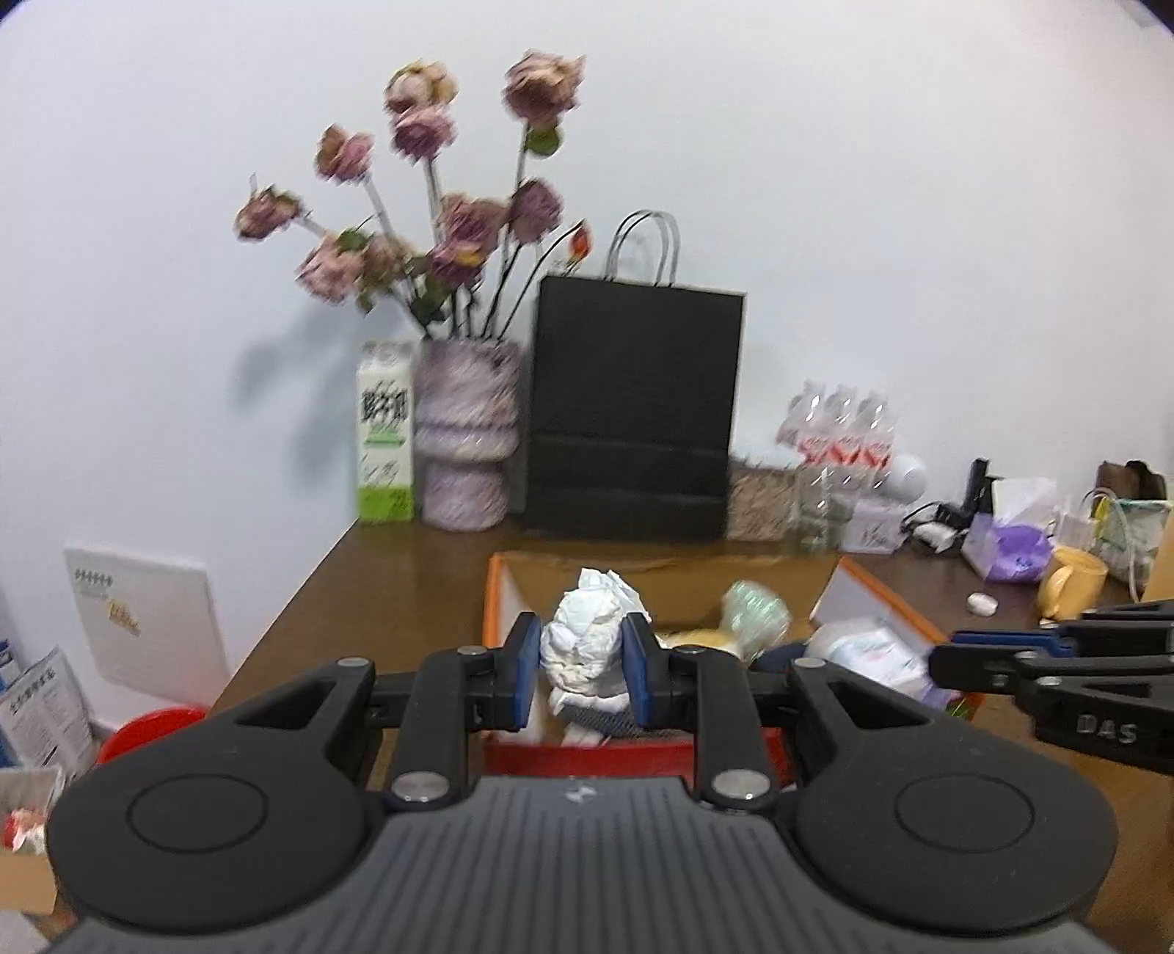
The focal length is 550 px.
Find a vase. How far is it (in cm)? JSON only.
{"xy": [467, 379], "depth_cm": 62.9}
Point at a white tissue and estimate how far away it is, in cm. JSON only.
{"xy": [580, 641], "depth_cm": 14.5}
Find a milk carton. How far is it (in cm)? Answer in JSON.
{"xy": [385, 365], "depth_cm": 64.9}
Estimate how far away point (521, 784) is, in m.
0.059
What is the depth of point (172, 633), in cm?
82.7
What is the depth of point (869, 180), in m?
0.690
